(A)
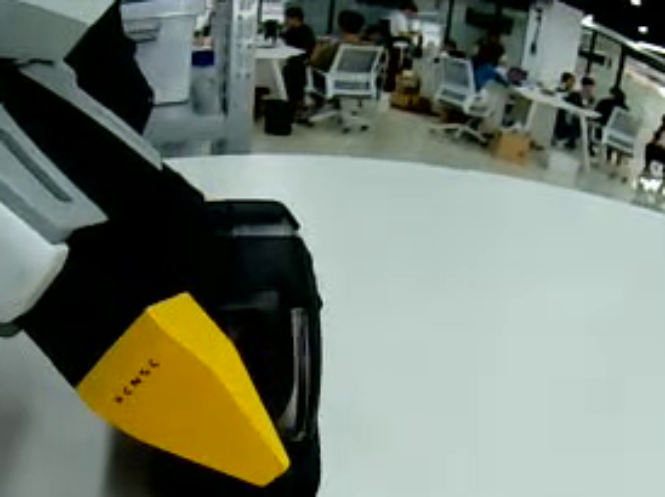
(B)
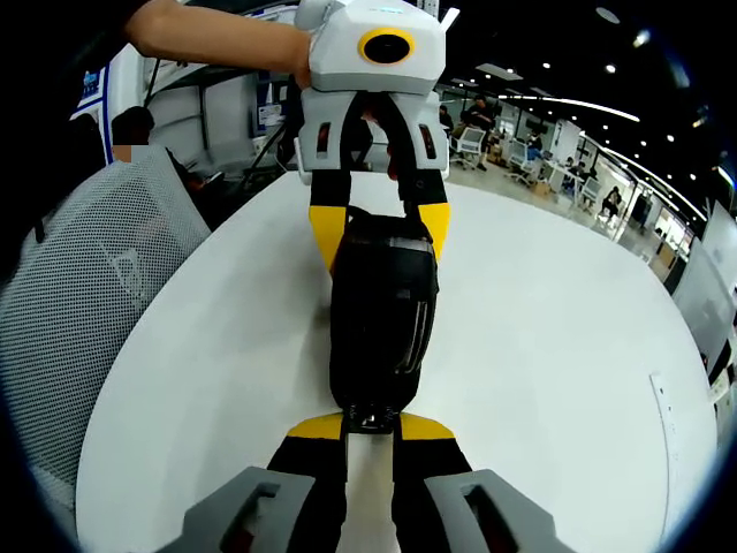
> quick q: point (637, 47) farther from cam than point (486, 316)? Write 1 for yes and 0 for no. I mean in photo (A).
1
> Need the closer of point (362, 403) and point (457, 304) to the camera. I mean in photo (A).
Point (362, 403)
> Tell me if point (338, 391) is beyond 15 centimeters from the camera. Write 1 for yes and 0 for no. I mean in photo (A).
1
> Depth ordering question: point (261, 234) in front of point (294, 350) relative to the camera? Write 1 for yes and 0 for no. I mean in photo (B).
0
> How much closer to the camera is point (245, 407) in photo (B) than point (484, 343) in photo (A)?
13.5 centimeters
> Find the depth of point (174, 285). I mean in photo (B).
Roughly 19.5 centimeters
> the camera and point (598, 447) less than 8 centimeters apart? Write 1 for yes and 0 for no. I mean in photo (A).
0
